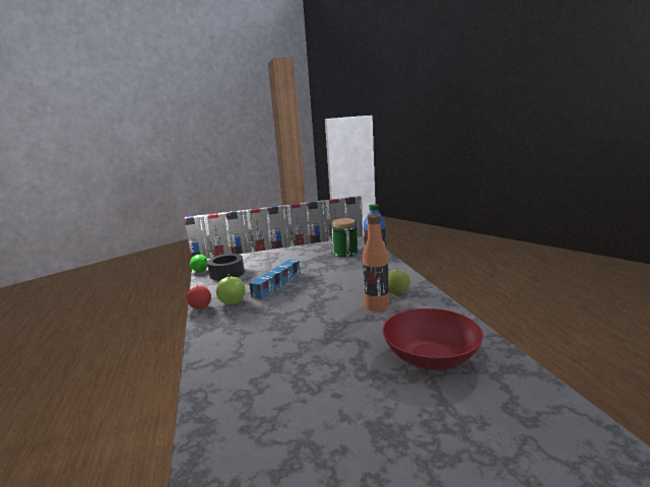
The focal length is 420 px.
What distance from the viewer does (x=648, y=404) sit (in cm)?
167.9

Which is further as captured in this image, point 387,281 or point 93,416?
point 93,416

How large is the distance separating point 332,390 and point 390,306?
1.121 feet

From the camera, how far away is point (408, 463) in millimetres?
586

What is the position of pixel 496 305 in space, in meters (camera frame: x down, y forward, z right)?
(0.377, 2.551, 1.033)

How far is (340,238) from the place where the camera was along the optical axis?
1.38 meters

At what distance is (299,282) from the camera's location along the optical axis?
1225 mm

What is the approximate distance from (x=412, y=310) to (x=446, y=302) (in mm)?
184

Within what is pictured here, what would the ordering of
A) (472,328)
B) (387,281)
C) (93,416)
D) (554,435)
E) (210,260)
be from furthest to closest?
(93,416) > (210,260) > (387,281) > (472,328) > (554,435)

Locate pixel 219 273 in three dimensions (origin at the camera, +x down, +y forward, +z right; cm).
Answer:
(9.0, 127.5, -31.7)

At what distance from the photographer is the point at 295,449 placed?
2.045 feet

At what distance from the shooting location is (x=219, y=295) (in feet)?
3.56

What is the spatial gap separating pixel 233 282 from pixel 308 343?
0.970 feet

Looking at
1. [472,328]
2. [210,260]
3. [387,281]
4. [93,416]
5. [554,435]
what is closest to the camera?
[554,435]

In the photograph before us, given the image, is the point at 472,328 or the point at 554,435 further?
the point at 472,328

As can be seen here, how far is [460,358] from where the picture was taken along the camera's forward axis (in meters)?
0.73

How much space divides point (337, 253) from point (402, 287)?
37.6 cm

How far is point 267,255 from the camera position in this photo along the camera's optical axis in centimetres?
147.9

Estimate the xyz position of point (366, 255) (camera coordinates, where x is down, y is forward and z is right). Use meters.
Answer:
(0.027, 0.990, 0.096)

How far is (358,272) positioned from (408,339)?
1.378 ft

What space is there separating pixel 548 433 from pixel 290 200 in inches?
81.85

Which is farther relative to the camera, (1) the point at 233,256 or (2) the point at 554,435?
(1) the point at 233,256

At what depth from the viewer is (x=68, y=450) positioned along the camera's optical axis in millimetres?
1655
